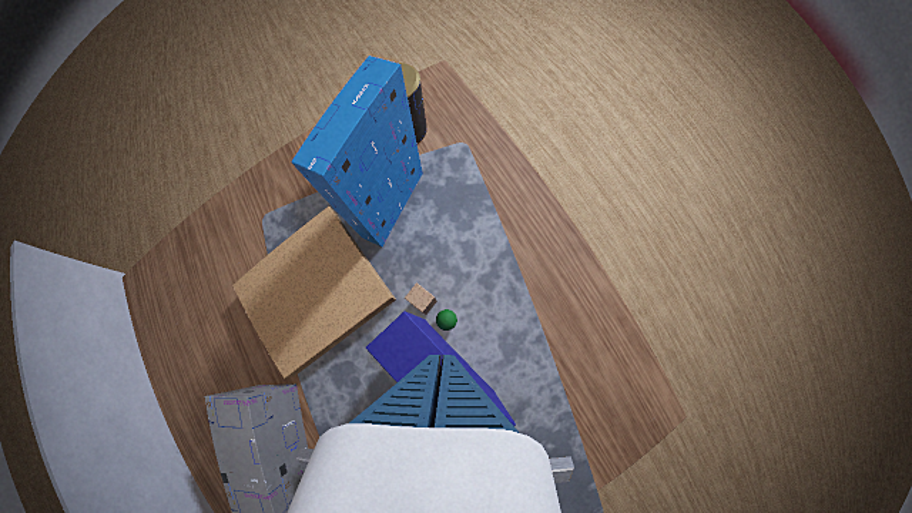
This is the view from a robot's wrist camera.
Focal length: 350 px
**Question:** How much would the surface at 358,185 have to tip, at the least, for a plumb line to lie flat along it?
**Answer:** Around 0°

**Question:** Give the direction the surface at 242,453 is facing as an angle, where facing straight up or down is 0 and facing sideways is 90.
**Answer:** Around 0°

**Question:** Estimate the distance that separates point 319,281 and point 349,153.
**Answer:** Around 21 centimetres

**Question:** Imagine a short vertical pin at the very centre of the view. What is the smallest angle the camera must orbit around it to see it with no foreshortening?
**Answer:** Around 78°

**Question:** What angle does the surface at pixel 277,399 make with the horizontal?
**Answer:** Around 90°

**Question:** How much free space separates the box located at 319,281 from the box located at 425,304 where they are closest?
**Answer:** Around 2 centimetres

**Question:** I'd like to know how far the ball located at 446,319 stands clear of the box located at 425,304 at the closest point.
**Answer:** Around 1 centimetre

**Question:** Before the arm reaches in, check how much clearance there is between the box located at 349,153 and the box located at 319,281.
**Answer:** Around 1 centimetre

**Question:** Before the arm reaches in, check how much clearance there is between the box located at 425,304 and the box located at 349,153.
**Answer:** Around 8 centimetres

